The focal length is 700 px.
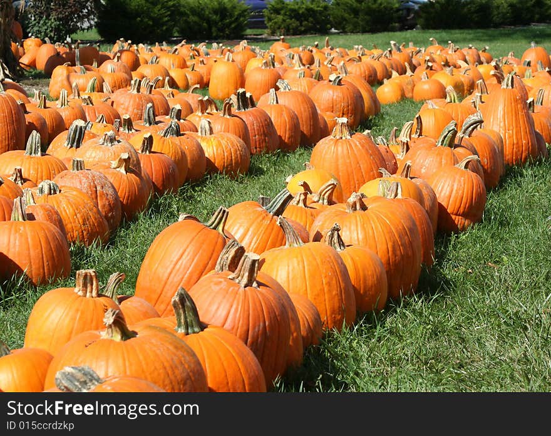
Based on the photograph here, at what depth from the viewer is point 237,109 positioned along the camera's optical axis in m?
7.31

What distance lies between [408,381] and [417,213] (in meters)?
1.54

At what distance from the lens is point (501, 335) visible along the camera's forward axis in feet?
11.4

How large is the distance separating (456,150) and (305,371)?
125 inches

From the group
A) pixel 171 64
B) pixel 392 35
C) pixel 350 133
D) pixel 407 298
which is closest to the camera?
pixel 407 298

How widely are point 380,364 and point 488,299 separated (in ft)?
3.26

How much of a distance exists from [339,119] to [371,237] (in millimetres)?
2067

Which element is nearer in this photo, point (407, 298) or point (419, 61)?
point (407, 298)

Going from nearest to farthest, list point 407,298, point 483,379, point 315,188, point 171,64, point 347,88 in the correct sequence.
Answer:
point 483,379 → point 407,298 → point 315,188 → point 347,88 → point 171,64

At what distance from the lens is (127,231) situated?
5059 mm

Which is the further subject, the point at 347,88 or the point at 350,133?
the point at 347,88

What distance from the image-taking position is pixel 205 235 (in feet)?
11.6

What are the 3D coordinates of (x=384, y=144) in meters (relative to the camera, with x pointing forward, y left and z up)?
(6.15, -0.96, 0.64)

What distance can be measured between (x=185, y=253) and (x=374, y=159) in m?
2.66

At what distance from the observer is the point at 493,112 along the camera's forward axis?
22.9ft

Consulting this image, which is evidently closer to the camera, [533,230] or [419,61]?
[533,230]

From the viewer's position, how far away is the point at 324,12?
29.2 m

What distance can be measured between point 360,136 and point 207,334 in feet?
11.9

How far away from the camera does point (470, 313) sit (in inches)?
148

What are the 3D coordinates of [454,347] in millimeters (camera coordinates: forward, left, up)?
(3387, -861, -626)

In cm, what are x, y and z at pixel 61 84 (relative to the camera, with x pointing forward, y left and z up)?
(1060, 323, 202)

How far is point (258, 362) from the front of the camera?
262 cm

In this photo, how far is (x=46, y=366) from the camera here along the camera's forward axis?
2.62m
